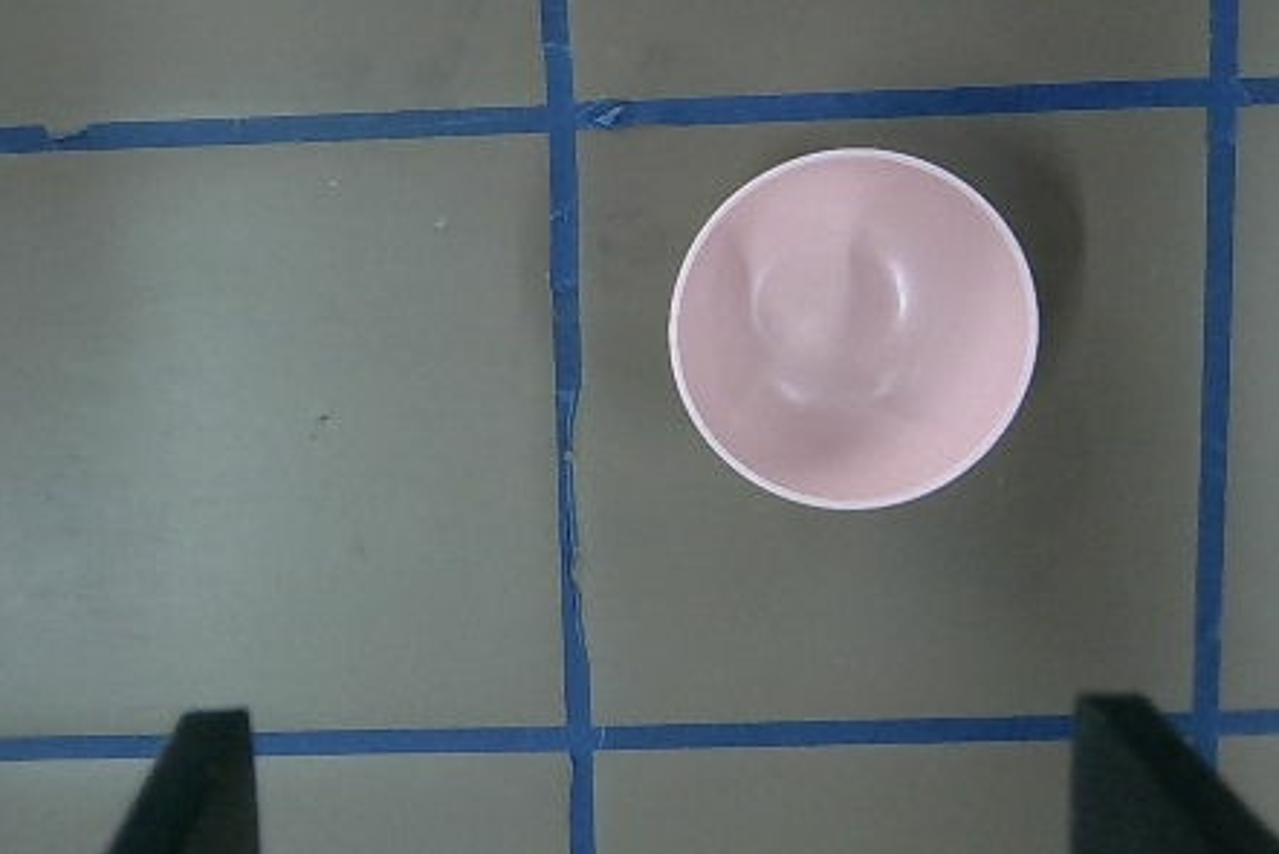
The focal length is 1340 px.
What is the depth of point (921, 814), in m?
0.512
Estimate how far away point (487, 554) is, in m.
0.505
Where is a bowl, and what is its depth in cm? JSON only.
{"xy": [855, 305], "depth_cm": 48.4}
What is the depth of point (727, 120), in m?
0.482
